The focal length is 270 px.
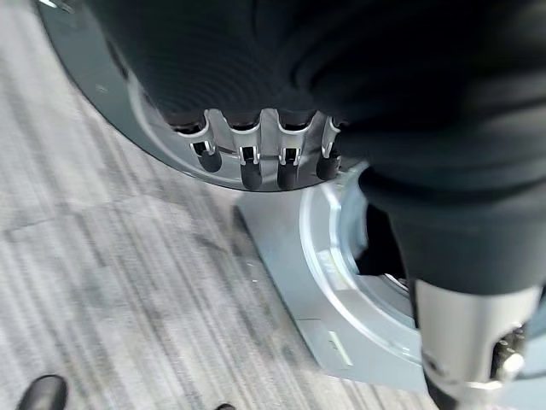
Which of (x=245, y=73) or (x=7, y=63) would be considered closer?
(x=245, y=73)

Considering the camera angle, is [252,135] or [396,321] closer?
[252,135]

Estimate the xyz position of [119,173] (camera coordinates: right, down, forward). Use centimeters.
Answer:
(-34.1, -10.0, 57.3)

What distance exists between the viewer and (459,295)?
7.1 cm

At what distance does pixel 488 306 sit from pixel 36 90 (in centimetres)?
77.0

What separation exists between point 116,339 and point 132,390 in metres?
0.095

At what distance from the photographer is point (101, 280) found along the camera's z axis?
0.497 meters

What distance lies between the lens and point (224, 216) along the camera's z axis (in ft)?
2.228

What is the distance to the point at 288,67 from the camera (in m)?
0.062

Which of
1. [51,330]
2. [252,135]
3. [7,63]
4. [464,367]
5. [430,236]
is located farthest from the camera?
[7,63]

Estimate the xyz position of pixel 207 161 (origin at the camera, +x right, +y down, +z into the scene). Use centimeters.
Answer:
(-4.2, -3.5, 15.7)

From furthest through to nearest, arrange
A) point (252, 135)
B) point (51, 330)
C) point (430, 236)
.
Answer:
point (51, 330) > point (252, 135) > point (430, 236)

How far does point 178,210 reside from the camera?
61.8 cm

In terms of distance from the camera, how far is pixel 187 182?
2.142 feet

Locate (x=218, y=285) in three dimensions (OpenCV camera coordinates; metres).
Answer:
(-0.139, 0.152, 0.616)

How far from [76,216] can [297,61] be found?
592mm

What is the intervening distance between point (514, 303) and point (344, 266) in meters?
0.457

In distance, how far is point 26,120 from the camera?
1.665 feet

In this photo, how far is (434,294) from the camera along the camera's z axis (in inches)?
3.05

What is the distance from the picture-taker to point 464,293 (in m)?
0.069

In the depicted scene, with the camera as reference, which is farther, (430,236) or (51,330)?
(51,330)

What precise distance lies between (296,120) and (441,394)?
125 millimetres

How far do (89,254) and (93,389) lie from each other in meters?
0.230
